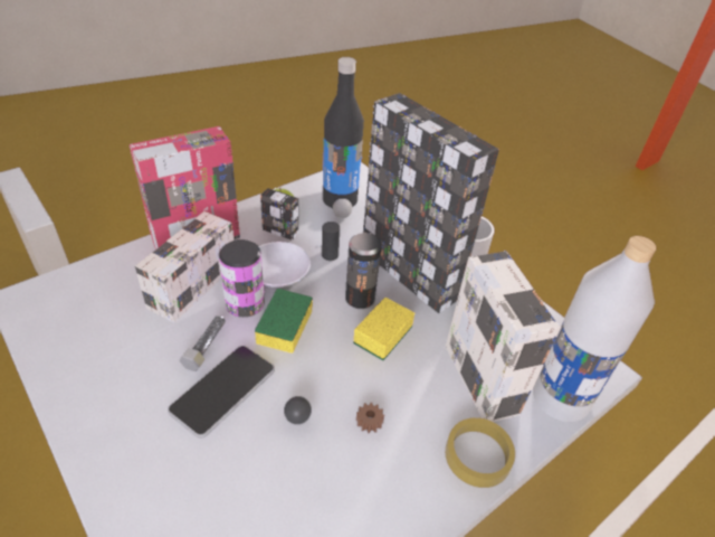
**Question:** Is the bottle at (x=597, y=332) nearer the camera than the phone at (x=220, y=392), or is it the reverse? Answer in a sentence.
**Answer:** Looking at the bottle at (x=597, y=332) and the phone at (x=220, y=392), the camera sits closer to the bottle.

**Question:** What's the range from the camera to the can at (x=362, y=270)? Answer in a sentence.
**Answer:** In camera coordinates, the can at (x=362, y=270) has a depth of 92.2 cm.

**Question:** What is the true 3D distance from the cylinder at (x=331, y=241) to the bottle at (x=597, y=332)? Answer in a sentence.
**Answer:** From the cylinder at (x=331, y=241) to the bottle at (x=597, y=332) it is 49.1 cm.

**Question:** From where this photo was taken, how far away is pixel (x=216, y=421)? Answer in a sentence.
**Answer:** The estimated depth of pixel (x=216, y=421) from the camera is 80.7 cm.

